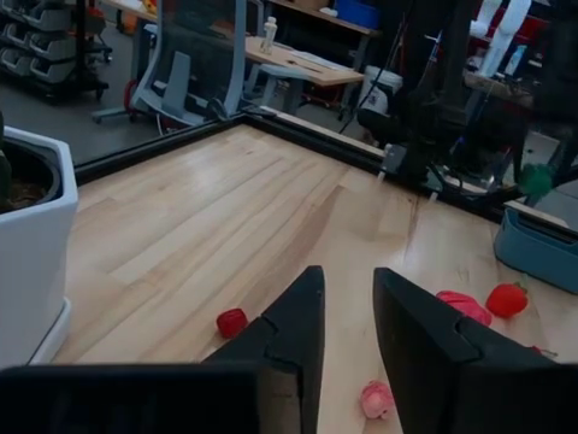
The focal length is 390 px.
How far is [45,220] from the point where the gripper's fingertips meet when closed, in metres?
0.169

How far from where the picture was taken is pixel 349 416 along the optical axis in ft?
0.964

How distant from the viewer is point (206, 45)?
1.676 metres

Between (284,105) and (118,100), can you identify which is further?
(118,100)

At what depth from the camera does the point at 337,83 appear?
204.5 cm

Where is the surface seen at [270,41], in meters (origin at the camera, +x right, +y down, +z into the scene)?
(-0.099, -0.949, 2.125)

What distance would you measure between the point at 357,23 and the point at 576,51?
13.240 feet

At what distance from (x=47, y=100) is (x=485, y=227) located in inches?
121.47

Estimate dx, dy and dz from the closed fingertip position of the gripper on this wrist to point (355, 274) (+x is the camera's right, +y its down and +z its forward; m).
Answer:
(0.063, 0.048, 0.350)

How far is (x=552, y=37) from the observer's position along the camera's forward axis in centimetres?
47.1

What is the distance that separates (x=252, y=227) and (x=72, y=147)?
2269mm

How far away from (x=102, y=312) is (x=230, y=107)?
1.514 metres

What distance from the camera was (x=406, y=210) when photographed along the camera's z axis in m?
0.661

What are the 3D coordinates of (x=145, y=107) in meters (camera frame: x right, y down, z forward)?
(-0.677, -0.515, 1.887)

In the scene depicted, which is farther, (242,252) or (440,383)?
(242,252)

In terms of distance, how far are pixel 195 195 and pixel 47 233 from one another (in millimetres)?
317

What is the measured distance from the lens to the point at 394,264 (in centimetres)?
49.8

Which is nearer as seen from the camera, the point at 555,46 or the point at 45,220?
the point at 45,220

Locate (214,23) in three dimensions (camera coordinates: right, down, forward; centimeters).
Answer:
(-30.3, -79.7, 163.0)

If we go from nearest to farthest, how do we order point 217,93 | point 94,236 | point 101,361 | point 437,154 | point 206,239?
point 101,361 < point 94,236 < point 206,239 < point 437,154 < point 217,93

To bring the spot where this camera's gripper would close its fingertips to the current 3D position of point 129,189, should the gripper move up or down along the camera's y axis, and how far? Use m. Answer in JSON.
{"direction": "up", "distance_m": 0.054}

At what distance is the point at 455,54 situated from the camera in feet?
2.149

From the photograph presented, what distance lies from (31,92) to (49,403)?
11.463 feet

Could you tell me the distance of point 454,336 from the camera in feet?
0.212

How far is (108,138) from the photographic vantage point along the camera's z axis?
2594mm

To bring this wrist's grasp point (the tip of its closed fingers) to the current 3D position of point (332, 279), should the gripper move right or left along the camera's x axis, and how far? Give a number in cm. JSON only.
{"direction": "right", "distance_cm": 3.3}

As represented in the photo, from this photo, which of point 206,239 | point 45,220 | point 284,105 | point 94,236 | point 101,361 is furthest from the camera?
point 284,105
